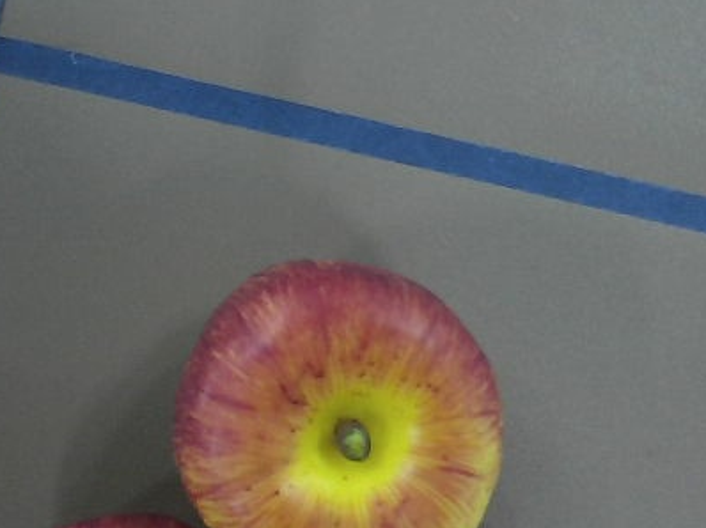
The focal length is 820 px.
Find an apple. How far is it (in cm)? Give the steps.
Location: (337, 411)
Edge pixels: (176, 420), (501, 420)
Apparent size = 501 − 176 = 325 px
True size ≈ 6.5 cm
Distance from the camera = focal length × true size / apparent size = 820 × 6.5 / 325 = 16.4 cm
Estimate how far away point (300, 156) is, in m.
0.223
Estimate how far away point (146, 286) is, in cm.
22.0
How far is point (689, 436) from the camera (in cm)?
22.4
